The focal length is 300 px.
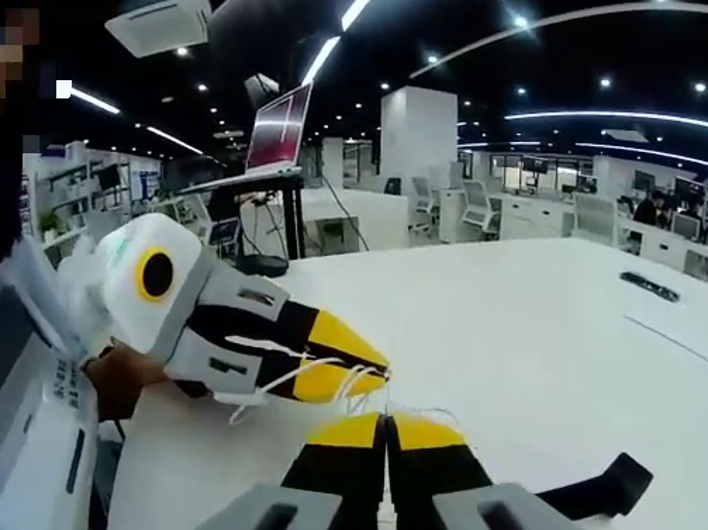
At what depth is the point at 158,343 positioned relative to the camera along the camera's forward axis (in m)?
0.14

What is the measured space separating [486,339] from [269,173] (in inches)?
24.96

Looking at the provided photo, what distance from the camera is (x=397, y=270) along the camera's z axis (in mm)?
541

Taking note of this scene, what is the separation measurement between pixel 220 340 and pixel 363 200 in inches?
86.62

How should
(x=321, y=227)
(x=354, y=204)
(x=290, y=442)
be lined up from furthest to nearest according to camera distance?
(x=321, y=227)
(x=354, y=204)
(x=290, y=442)

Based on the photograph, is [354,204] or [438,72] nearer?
[354,204]

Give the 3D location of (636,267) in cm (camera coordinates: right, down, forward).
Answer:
(76.5, -1.3, 53.7)

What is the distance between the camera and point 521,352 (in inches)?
10.47

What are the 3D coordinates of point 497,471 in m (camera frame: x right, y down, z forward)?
(0.088, 0.130, 0.137)

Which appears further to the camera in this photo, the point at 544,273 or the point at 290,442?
the point at 544,273

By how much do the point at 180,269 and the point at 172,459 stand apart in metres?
0.14

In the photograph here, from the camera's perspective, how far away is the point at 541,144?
5.16 metres

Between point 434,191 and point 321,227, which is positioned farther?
point 434,191

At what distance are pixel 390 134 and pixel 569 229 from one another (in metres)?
3.93

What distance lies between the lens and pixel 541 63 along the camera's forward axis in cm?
295.0

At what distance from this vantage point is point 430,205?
460.2 cm

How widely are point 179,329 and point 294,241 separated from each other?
912 millimetres

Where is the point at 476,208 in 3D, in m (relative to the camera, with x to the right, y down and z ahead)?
(1.525, -0.736, 3.488)

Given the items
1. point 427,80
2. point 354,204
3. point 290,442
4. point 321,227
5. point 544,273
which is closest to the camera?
point 290,442

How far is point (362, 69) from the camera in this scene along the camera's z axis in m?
4.39

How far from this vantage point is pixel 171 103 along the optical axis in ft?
14.66

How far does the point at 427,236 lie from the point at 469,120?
330.7 cm

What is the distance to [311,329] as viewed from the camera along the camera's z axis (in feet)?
0.56
